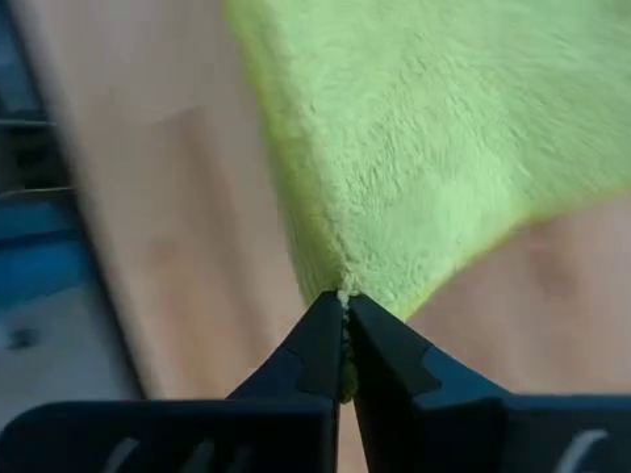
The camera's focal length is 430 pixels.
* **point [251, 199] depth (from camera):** 26 centimetres
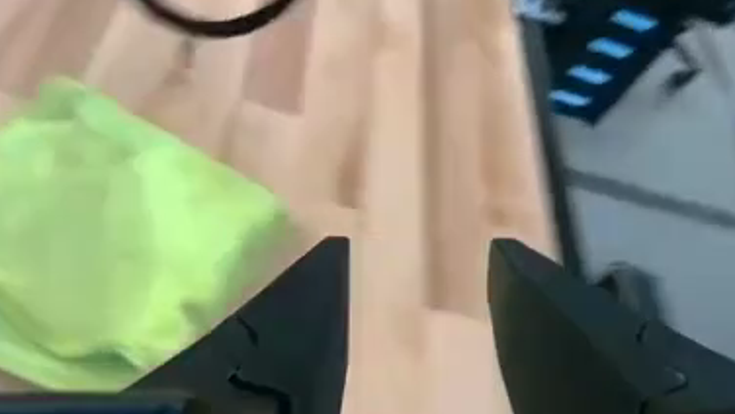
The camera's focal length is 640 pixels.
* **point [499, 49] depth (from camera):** 54 centimetres
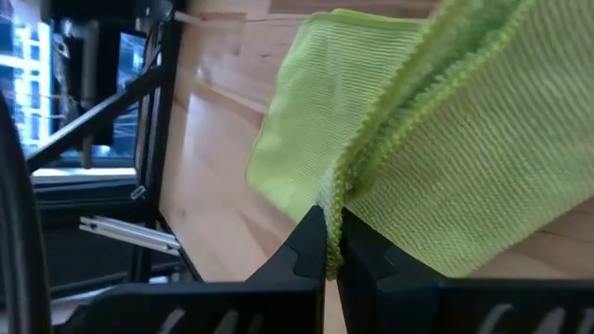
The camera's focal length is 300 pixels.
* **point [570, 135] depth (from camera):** 12 centimetres
